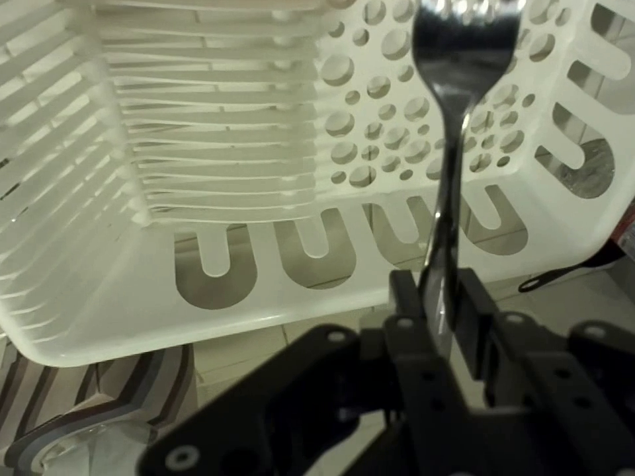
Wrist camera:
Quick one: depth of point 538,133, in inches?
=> 17.3
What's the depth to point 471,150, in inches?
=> 17.4
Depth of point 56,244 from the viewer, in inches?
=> 12.4
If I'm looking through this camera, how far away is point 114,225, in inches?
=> 14.8
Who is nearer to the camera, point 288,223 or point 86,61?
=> point 86,61
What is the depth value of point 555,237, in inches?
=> 16.7
